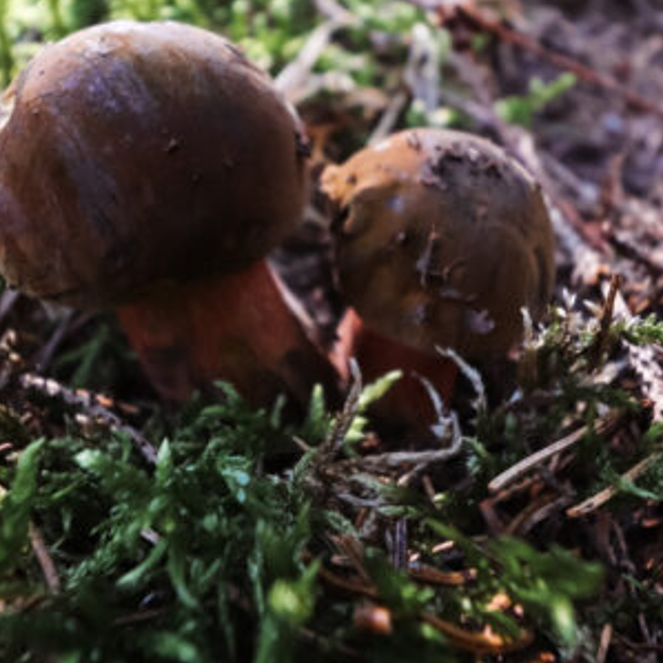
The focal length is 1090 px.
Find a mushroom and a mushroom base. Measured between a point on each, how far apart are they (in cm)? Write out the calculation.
Mushroom: pixel (156, 200), depth ≈ 14.2 cm
Mushroom base: pixel (227, 338), depth ≈ 16.3 cm
Difference across the image ≈ 2.1 cm
Depth difference = 16.3 - 14.2 = 2.1 cm
Straight-line distance = √(difference across the image² + depth difference²) = √(2.1² + 2.1²) = 3.0 cm
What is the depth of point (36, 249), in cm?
14.5
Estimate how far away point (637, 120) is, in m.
0.234
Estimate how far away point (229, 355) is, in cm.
16.3
